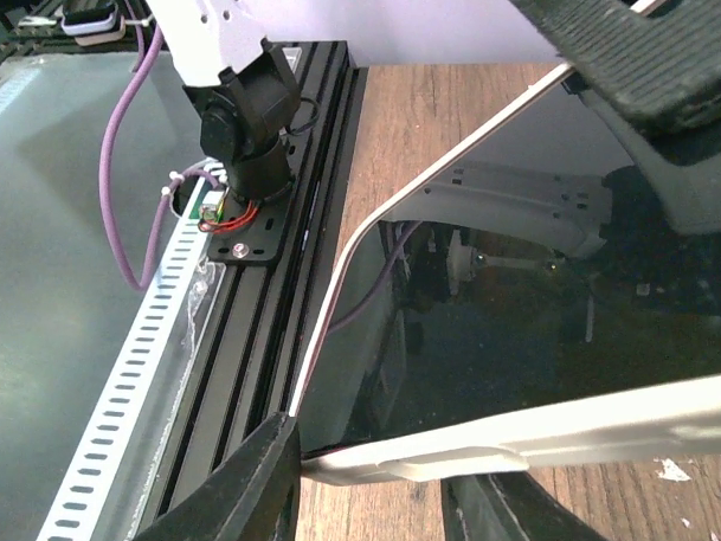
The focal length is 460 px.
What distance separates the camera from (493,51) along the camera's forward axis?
654 millimetres

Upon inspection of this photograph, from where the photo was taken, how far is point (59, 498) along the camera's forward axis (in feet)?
1.083

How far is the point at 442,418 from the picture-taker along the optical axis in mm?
78

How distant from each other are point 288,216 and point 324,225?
38 millimetres

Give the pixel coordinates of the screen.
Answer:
(520, 345)

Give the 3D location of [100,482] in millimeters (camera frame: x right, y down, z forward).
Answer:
(-191, 155, 335)

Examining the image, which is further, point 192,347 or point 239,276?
point 239,276

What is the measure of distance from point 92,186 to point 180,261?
0.178 metres

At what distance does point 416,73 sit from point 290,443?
0.600 m

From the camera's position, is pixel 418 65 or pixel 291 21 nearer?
pixel 418 65

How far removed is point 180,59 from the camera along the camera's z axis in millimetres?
361

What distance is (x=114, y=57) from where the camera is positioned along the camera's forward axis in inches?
27.68

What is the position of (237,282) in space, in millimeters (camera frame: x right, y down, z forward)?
(-116, 11, 437)

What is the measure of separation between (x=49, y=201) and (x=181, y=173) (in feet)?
0.514

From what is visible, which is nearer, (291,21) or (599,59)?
(599,59)

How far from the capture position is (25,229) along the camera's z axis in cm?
50.0

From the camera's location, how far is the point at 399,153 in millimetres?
517

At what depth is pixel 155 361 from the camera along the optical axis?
1.275ft
